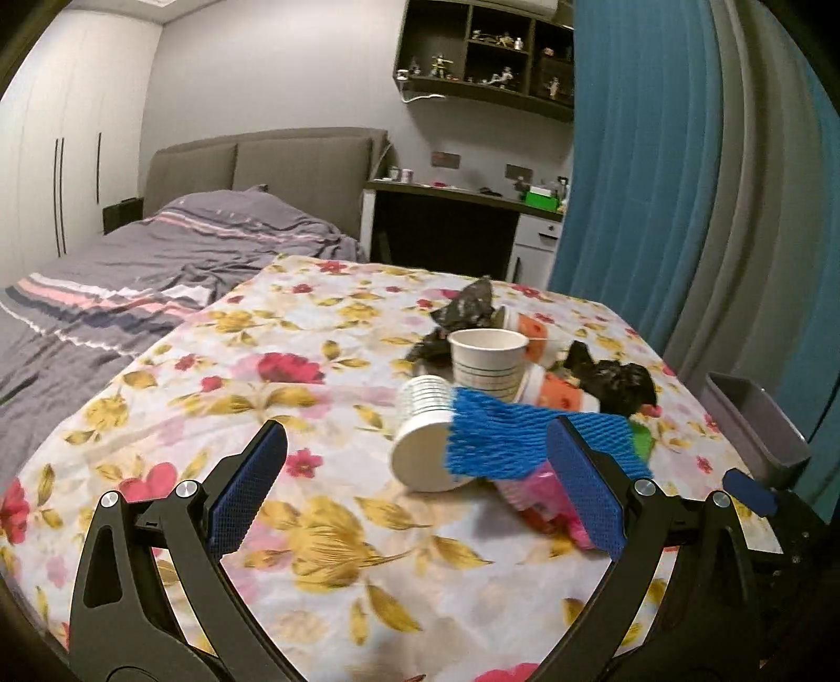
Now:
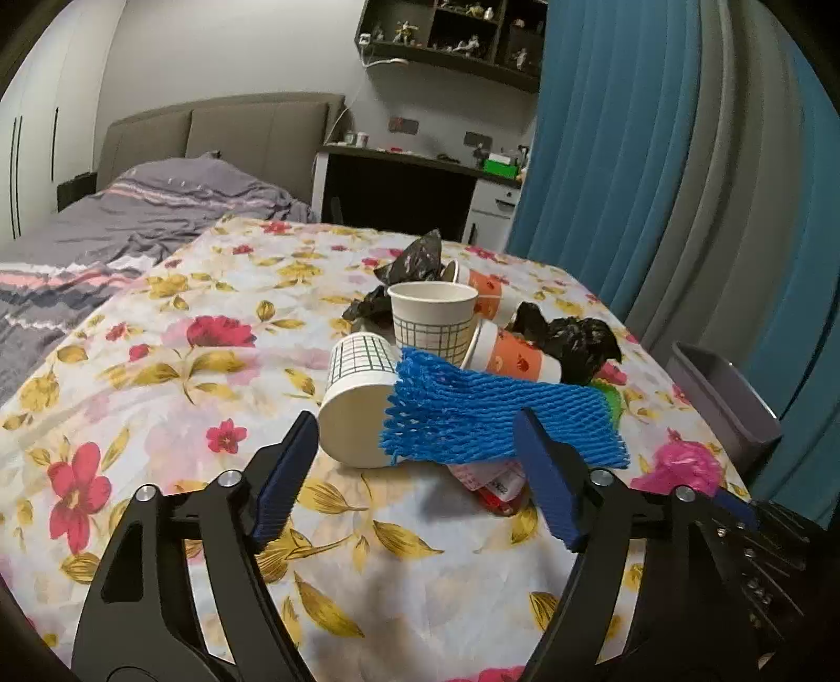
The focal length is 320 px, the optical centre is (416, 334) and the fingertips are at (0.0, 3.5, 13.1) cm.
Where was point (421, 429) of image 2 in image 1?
[476, 452]
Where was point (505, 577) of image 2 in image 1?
[542, 585]
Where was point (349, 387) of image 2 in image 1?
[421, 424]
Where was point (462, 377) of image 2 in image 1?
[508, 410]
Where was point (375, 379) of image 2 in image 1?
[443, 417]
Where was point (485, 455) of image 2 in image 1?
[531, 471]
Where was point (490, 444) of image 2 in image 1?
[534, 461]
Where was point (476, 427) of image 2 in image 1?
[522, 449]
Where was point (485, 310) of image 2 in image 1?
[532, 352]
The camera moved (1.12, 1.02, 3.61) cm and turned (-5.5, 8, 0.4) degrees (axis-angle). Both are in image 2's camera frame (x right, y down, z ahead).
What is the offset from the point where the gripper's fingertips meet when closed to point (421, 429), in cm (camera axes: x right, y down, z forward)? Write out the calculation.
In image 1: (476, 452)
Lens distortion: too large to triangulate
Estimated depth: about 15.5 cm
Right of the camera = (x - centre x) * depth / focal length = (421 - 416) * 15.5 / 320 = 0.2 cm
Down from the camera = (y - centre y) * depth / focal length = (429 - 334) * 15.5 / 320 = 4.6 cm
From the fingertips = (right, down, depth) - fingertips = (0.2, 4.6, 15.5) - (0.0, 3.5, 13.1) = (0.2, 1.1, 2.4) cm
Would closing now pinch that exact spot? no
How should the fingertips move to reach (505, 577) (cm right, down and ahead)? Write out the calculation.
In image 1: (542, 585)
Lens distortion: too large to triangulate
Estimated depth: about 14.0 cm
Right of the camera: about 5.1 cm
Down from the camera: about 14.1 cm
From the fingertips = (right, down, depth) - fingertips = (5.1, 14.1, 14.0) - (0.0, 3.5, 13.1) = (5.1, 10.6, 0.9) cm
Would closing now pinch that exact spot? no
